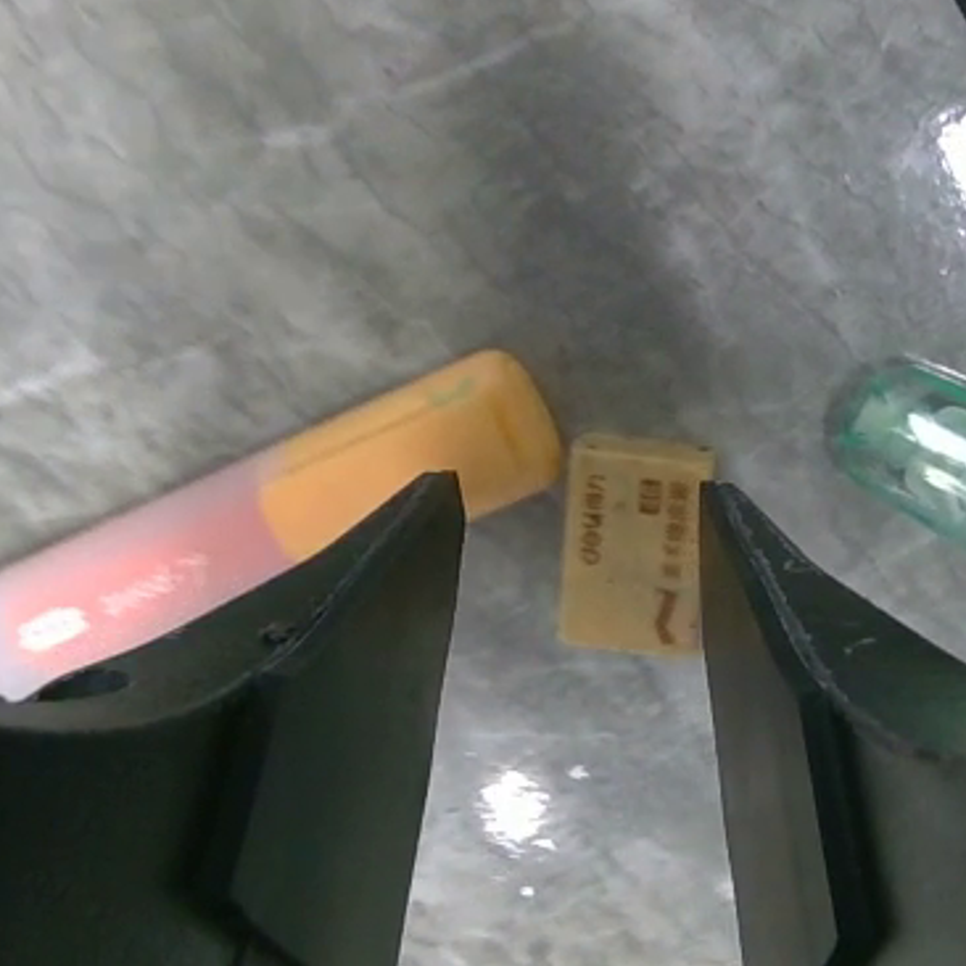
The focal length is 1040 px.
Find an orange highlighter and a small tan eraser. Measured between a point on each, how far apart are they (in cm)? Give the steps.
Orange highlighter: pixel (230, 547), depth ≈ 16.6 cm
Small tan eraser: pixel (640, 579), depth ≈ 16.1 cm
Difference in the image plane ≈ 6.6 cm
Depth difference = 16.6 - 16.1 = 0.5 cm
Distance = √(difference in the image plane² + depth difference²) = √(6.6² + 0.5²) = 6.6 cm
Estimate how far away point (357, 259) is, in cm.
17.0
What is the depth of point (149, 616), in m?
0.172
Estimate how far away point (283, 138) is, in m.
0.168
